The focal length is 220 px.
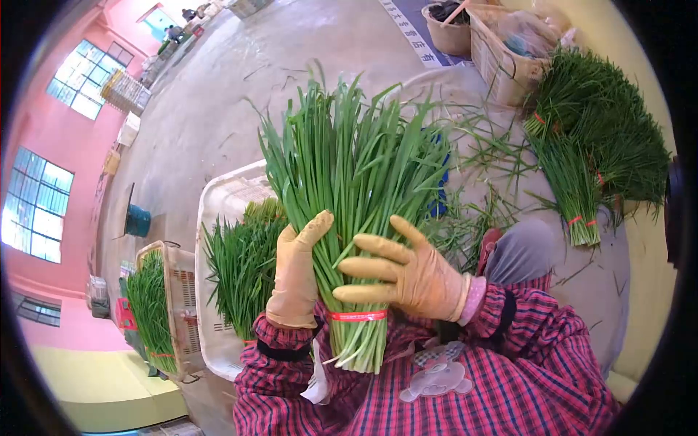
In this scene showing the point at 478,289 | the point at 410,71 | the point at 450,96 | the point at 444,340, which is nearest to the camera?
the point at 478,289

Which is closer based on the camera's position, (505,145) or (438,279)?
(438,279)

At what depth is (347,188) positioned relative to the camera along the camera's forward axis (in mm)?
277

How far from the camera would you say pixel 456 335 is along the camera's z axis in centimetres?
30.5

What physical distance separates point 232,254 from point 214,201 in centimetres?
21.2

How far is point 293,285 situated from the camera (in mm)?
238

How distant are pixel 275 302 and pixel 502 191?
2.714 feet

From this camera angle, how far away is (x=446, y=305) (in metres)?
0.235

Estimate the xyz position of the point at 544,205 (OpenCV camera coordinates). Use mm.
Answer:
(795, -31, 605)

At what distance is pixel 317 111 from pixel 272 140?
82mm

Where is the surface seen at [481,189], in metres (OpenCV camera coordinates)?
(0.517, -0.086, 0.709)

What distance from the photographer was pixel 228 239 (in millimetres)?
672

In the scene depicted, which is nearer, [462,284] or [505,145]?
[462,284]

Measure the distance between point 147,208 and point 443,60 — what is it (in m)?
2.727

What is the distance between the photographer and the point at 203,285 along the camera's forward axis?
2.026 feet

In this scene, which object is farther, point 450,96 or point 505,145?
point 450,96

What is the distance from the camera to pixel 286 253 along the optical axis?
0.251 metres

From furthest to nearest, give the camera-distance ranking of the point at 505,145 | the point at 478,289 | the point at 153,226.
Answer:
the point at 153,226
the point at 505,145
the point at 478,289

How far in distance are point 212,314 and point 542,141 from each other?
1.447 metres

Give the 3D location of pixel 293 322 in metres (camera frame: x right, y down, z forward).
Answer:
(-0.057, 0.131, 0.241)

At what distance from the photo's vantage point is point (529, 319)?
0.189m

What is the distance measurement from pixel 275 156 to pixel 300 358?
290mm

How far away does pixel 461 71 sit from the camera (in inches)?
33.63
